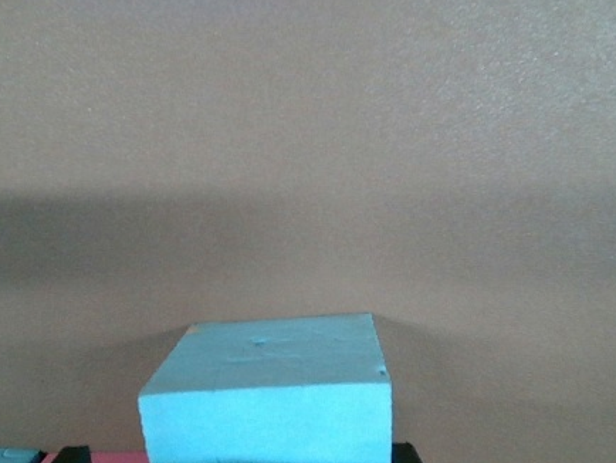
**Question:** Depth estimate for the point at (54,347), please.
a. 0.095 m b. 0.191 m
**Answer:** b

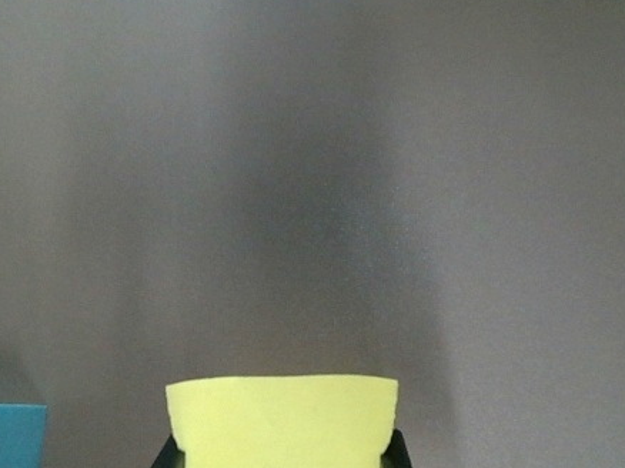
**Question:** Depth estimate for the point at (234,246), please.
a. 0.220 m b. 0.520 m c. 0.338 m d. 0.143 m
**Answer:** a

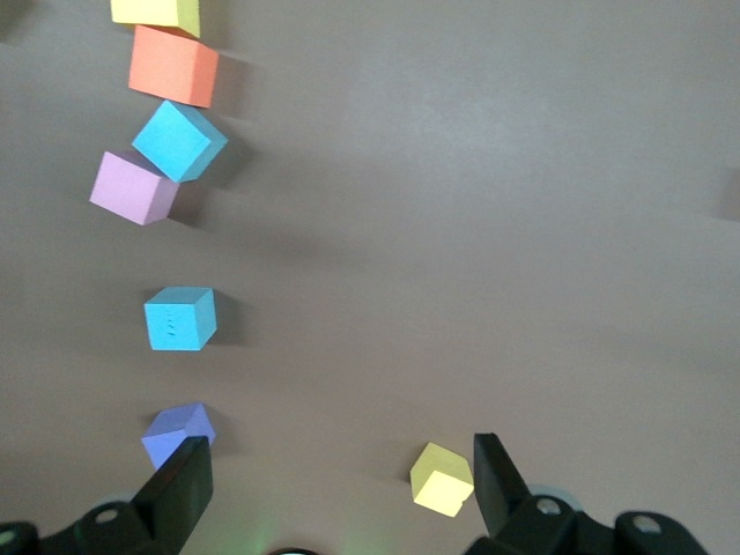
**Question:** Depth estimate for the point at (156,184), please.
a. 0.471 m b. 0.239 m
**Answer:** a

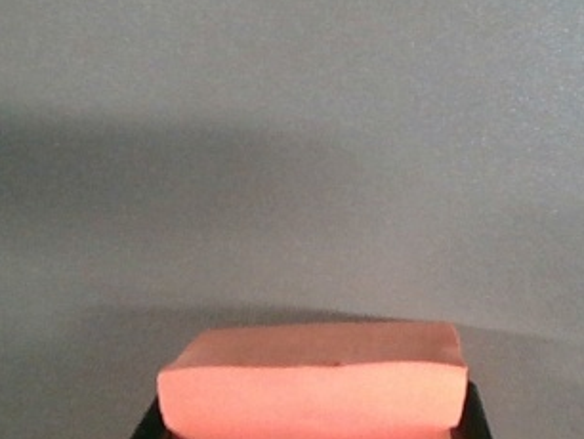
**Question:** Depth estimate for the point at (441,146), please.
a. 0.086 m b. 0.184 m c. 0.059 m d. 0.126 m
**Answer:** b

